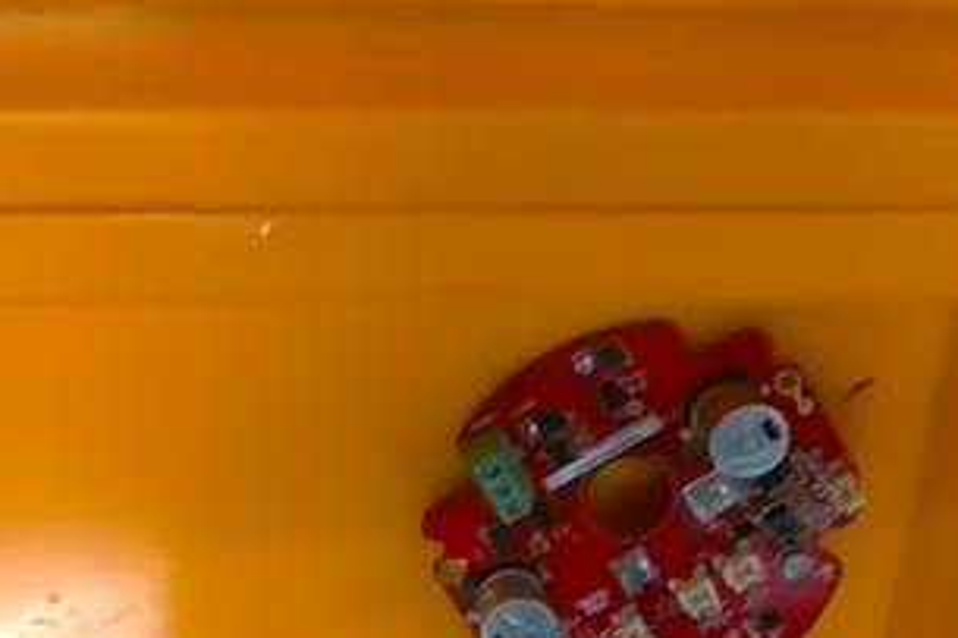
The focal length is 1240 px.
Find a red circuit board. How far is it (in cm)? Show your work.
Pixel: (642, 517)
Edges: (470, 624), (825, 410)
Apparent size = √((825 - 470)² + (624 - 410)²) = 415 px
Physical size ≈ 9.0 cm
Distance from the camera = focal length · physical size / apparent size = 1240 · 9.0 / 415 = 26.9 cm
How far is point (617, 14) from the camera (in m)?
0.24
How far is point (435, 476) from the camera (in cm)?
27.5
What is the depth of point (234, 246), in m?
0.18
